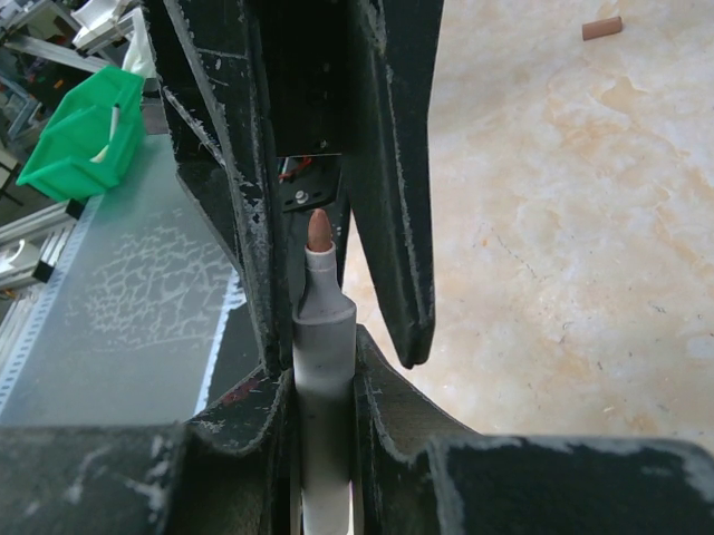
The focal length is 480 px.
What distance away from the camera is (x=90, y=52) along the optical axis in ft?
4.247

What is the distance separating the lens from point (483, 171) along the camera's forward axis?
41.7 centimetres

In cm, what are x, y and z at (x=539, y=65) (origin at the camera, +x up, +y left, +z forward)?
(18.8, -16.9, 45.1)

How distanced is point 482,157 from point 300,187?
0.623 ft

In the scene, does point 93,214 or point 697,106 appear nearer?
point 697,106

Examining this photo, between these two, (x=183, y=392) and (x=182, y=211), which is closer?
(x=183, y=392)

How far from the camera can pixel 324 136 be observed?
144 mm

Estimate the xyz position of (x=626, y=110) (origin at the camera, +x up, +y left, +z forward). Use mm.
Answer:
(122, -209, 379)

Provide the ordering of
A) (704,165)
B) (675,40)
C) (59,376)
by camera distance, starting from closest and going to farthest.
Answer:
(704,165) → (675,40) → (59,376)

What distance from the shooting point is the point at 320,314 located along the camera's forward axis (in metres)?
0.095

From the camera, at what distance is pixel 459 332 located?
35.0 centimetres

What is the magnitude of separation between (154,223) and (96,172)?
0.179 metres

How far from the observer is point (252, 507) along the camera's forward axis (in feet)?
0.181

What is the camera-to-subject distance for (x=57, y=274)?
699 mm

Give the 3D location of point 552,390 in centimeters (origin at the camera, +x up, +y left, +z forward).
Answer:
(-7.6, -12.1, 30.0)

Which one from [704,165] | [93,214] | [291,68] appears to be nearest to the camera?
[291,68]

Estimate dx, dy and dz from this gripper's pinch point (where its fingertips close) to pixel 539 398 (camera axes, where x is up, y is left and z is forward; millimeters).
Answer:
(-60, -121, 152)

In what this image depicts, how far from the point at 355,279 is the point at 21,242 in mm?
646

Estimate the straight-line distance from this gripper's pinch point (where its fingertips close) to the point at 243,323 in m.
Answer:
0.322

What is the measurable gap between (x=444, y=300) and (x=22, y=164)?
12.748 ft

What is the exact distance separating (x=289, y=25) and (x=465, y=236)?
29.1 cm

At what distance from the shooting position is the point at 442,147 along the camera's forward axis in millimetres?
457

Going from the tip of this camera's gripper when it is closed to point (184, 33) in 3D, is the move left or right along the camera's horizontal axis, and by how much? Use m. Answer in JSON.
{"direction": "left", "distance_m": 0.022}

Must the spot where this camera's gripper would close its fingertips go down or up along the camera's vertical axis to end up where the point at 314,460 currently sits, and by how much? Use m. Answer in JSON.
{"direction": "down", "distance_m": 0.020}

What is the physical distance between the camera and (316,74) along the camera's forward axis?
13.1 cm

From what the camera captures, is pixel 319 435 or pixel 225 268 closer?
pixel 319 435
